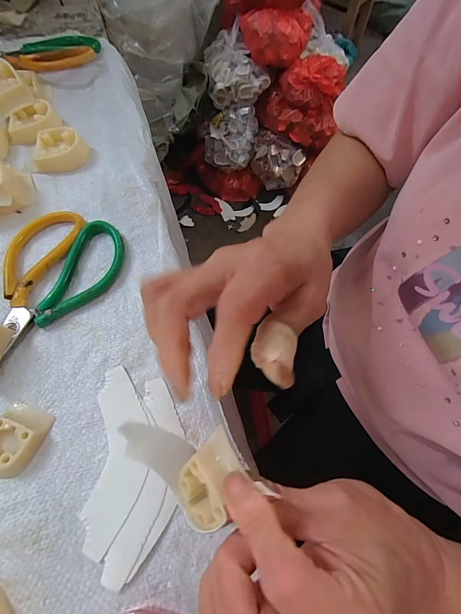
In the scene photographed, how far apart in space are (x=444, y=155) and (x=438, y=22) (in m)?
0.08

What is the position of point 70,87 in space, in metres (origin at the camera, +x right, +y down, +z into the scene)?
(-0.207, -0.285, 0.382)

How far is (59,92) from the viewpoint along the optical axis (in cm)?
37.5

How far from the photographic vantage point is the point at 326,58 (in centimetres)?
98.0

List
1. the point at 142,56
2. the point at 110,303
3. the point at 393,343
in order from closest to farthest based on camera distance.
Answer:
the point at 393,343 < the point at 110,303 < the point at 142,56

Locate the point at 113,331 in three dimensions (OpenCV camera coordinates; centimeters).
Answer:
(-10.0, 1.9, 26.9)

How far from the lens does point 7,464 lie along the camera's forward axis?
0.713ft

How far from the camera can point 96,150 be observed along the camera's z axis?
337mm

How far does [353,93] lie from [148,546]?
1.225ft

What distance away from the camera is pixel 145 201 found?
0.32m

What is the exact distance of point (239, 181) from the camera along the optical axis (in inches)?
46.29

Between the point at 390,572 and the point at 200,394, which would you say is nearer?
the point at 390,572

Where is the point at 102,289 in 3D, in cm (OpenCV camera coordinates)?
(-11.4, -1.7, 27.8)

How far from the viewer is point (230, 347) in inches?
5.56

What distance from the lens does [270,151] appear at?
1.10m

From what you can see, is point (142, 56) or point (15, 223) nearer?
point (15, 223)

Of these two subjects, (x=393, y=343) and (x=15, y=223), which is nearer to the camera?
(x=393, y=343)

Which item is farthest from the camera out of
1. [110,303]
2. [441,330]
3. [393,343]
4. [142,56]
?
[142,56]

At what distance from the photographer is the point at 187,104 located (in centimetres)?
100.0

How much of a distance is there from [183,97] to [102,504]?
3.710 feet

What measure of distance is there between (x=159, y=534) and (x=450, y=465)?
21.3cm

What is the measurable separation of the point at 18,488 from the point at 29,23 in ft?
1.98

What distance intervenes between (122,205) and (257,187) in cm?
96.8
